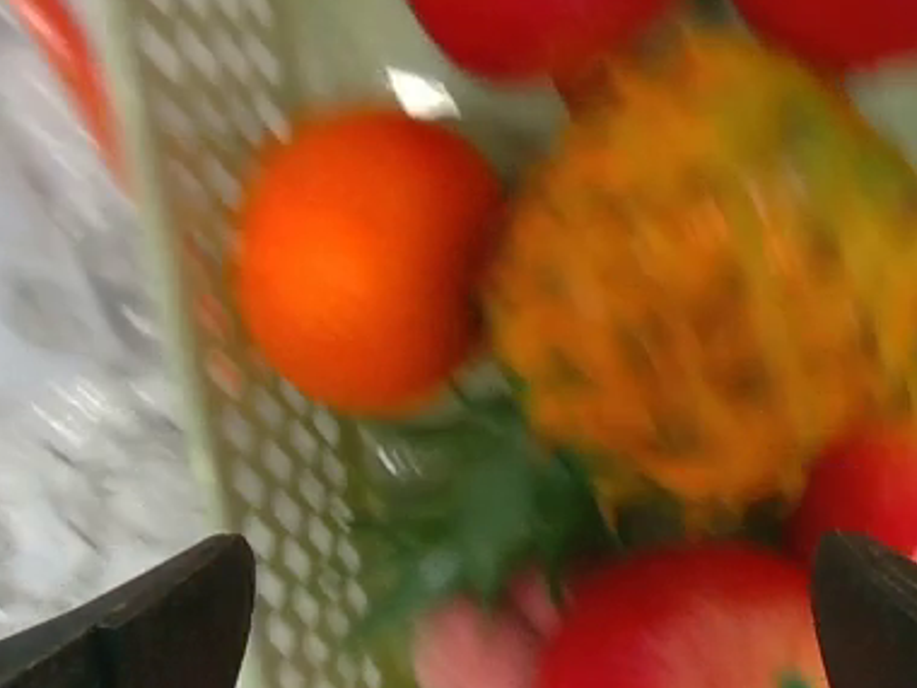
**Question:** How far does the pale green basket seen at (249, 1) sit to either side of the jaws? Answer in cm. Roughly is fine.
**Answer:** 7 cm to the left.

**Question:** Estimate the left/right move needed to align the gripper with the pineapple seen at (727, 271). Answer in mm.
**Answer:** 37 mm to the right.

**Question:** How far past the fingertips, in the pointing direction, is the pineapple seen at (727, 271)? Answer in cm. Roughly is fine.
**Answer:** ~6 cm.

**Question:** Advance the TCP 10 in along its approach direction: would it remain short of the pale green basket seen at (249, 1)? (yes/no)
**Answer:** No.

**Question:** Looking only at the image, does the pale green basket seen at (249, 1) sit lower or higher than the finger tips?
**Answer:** Higher.

